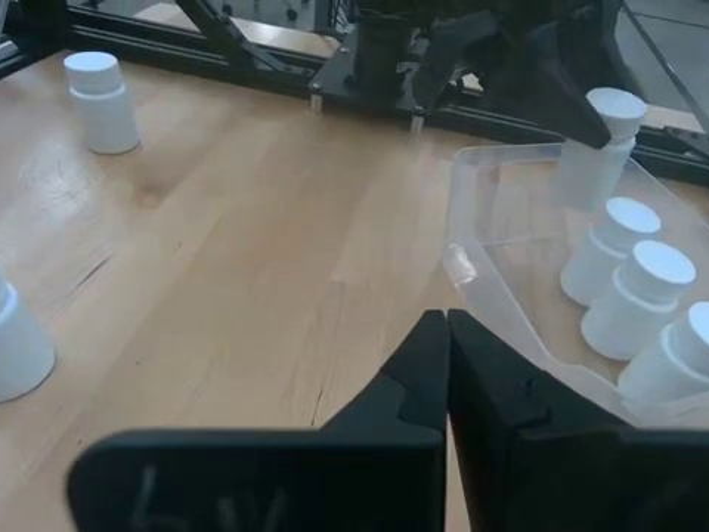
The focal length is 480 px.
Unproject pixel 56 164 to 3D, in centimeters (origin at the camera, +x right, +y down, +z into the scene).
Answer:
(-23.0, -7.9, 39.1)

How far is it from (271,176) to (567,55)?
0.789 ft

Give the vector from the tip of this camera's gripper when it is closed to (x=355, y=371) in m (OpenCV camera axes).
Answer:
(-0.019, 0.042, 0.168)

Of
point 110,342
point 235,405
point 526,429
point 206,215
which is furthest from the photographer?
point 206,215

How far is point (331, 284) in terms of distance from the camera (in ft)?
1.06

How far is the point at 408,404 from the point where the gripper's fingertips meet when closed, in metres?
0.04

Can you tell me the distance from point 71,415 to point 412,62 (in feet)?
1.36

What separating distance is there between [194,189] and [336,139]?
0.463 ft

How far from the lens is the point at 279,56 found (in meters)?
0.52

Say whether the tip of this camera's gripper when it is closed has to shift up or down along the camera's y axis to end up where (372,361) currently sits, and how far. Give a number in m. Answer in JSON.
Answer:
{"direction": "down", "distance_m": 0.038}

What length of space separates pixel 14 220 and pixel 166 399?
0.19 metres

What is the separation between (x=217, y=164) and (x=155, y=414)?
0.23 meters

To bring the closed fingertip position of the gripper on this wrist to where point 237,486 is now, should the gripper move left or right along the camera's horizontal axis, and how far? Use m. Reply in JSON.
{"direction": "left", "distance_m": 0.028}

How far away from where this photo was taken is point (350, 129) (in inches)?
18.47

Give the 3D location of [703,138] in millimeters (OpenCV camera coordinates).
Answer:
(381, -139, 488)

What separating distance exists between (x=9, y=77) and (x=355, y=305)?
0.42 m

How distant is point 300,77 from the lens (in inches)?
19.53

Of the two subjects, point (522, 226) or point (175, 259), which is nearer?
point (175, 259)

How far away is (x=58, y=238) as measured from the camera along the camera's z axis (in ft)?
1.09

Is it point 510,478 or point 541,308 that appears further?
point 541,308

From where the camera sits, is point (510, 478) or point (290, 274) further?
point (290, 274)

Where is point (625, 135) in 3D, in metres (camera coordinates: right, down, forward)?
(0.162, -0.078, 0.273)

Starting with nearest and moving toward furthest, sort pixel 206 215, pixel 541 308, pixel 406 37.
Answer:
1. pixel 541 308
2. pixel 206 215
3. pixel 406 37

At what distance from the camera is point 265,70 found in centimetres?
50.0

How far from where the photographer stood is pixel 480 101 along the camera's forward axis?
0.50m

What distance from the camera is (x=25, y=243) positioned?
1.079 feet

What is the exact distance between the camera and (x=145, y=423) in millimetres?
247
